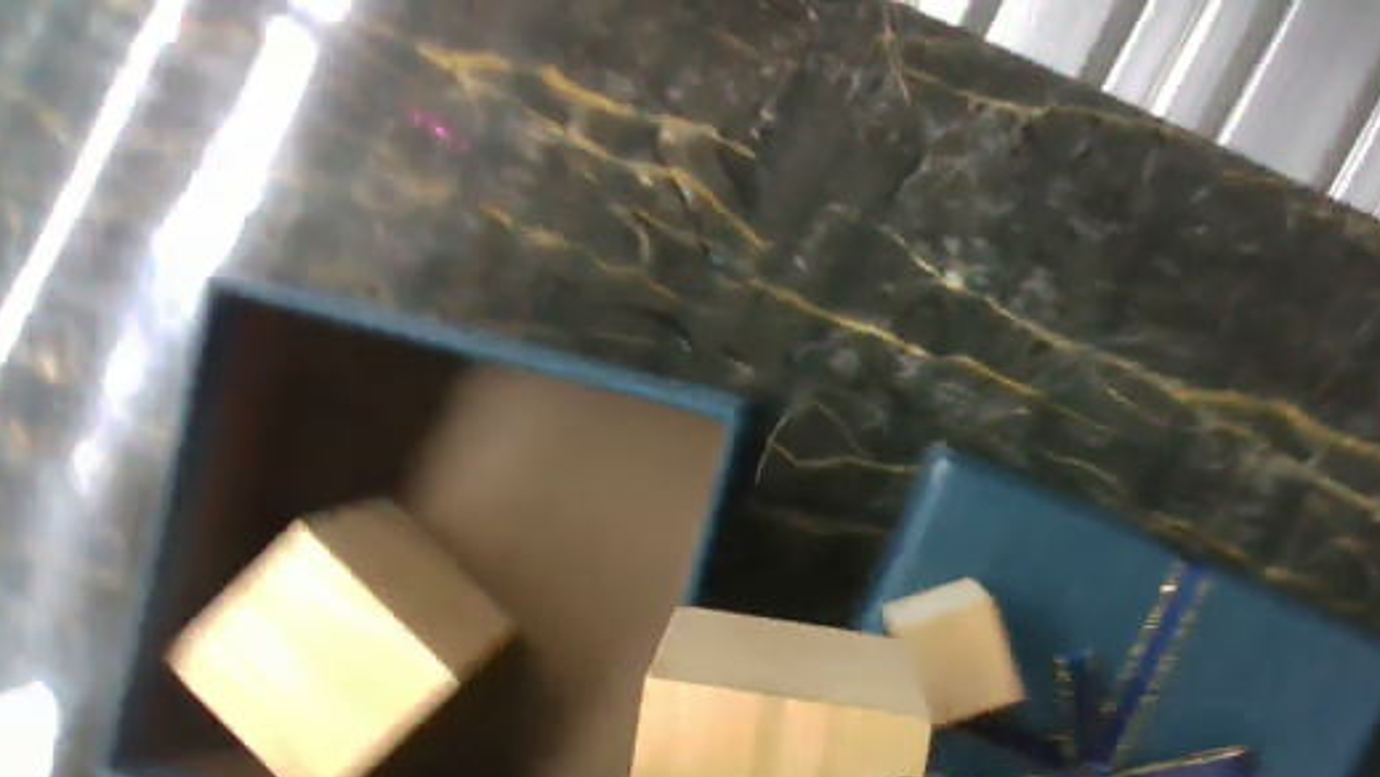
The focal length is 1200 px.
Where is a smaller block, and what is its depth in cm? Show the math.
Pixel: (953, 653)
Edge pixels: (933, 589), (974, 713)
Size in the image = √((974 − 933)² + (713 − 589)²) = 131 px
True size ≈ 3.4 cm
Depth = focal length × true size ÷ size in the image = 1200 × 3.4 ÷ 131 = 31.1 cm
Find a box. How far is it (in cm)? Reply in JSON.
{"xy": [578, 493], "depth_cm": 37.1}
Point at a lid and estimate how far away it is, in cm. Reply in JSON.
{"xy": [1176, 695], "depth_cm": 33.7}
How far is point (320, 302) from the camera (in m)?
0.363
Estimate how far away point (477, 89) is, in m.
0.366
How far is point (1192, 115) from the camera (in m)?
0.358
